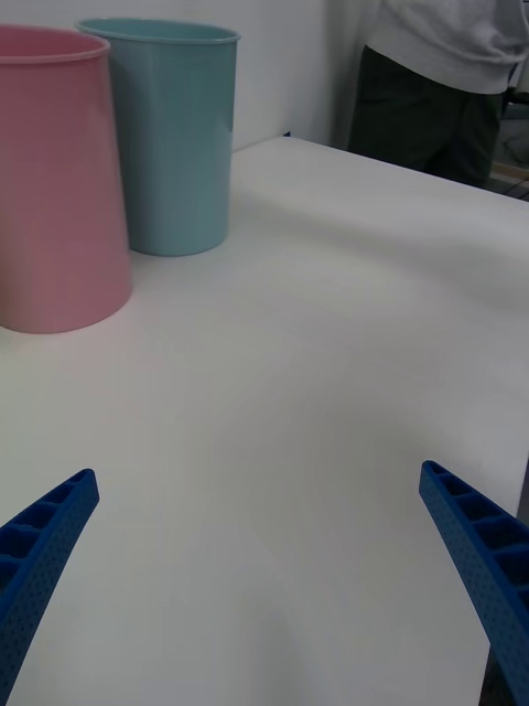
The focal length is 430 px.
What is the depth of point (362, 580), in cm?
27.0
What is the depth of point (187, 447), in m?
0.315
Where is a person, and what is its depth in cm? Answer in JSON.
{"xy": [442, 77], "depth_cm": 92.8}
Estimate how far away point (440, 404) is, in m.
0.389
